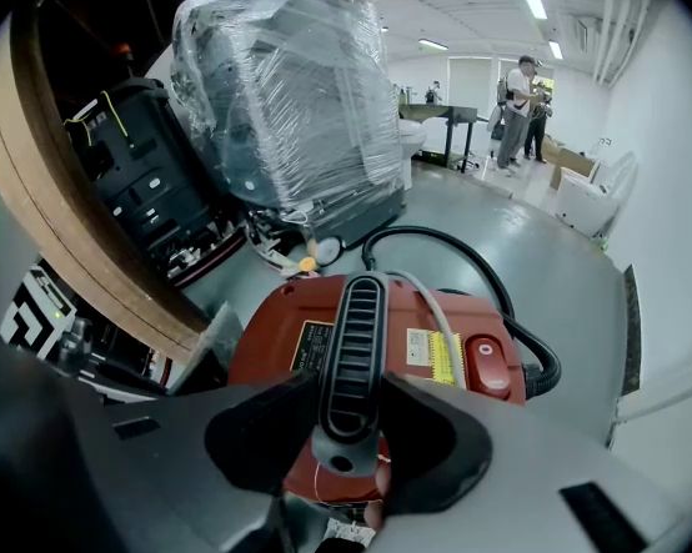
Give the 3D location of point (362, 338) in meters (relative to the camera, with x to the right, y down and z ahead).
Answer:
(0.010, 0.037, 0.109)

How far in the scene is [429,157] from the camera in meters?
1.57

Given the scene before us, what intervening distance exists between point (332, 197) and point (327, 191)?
0.106ft

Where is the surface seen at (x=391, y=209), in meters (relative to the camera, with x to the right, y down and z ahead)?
(0.222, -0.330, 0.881)

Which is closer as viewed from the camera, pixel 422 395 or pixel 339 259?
pixel 422 395

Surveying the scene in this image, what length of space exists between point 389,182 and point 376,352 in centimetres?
82.8

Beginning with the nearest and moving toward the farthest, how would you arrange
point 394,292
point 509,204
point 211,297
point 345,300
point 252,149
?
1. point 345,300
2. point 394,292
3. point 252,149
4. point 211,297
5. point 509,204

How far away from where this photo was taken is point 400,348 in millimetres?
131

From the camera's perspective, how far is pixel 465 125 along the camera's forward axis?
4.486 ft

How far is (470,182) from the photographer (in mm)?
1243

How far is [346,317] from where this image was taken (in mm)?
118

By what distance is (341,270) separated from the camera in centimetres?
77.7

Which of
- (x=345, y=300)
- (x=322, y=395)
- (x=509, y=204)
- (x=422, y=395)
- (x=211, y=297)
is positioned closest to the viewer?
(x=422, y=395)

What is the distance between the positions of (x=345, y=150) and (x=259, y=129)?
0.905ft

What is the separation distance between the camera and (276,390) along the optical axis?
0.07m

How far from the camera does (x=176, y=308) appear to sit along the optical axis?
456mm

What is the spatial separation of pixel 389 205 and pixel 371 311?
841 mm

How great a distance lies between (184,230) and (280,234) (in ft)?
1.71

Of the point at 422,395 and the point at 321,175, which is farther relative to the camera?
the point at 321,175

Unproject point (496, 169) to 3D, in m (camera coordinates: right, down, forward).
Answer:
(2.100, -1.521, 2.025)

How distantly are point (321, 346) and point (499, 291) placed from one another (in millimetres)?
712

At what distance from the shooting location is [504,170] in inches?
78.74

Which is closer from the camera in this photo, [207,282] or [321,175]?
[321,175]
